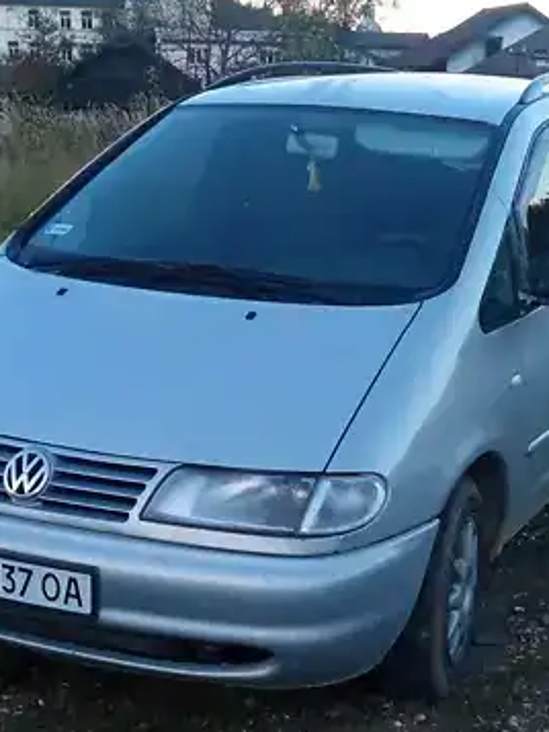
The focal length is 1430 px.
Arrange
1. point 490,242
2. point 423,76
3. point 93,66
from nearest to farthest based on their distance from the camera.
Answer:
1. point 490,242
2. point 423,76
3. point 93,66

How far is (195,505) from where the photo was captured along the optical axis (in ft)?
11.5

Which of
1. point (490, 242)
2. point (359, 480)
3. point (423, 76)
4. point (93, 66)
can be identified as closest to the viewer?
point (359, 480)

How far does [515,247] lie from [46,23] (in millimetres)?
35206

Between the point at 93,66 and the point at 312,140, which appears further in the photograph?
the point at 93,66

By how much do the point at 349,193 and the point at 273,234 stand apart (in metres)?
0.31

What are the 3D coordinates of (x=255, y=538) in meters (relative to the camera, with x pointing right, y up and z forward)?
(-0.05, -0.42, 3.48)

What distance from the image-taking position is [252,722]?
12.8 feet

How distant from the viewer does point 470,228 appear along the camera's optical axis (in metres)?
4.43

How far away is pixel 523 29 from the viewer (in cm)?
6999

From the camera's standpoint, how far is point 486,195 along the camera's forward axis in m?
4.55

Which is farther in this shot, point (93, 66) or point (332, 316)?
point (93, 66)

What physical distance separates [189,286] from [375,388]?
0.84 meters

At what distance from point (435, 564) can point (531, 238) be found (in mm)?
1300

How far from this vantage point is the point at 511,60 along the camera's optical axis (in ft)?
156

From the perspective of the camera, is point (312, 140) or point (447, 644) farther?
point (312, 140)

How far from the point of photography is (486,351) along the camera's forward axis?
13.7ft

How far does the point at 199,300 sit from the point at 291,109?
1156 millimetres

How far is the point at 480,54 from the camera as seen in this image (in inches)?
2594

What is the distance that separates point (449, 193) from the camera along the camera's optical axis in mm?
4583

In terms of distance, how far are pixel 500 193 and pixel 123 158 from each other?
1420mm

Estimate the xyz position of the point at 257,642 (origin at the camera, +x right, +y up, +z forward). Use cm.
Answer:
(-4, -68, 349)

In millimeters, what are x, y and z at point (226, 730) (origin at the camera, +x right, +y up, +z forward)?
(-130, -983, 3843)
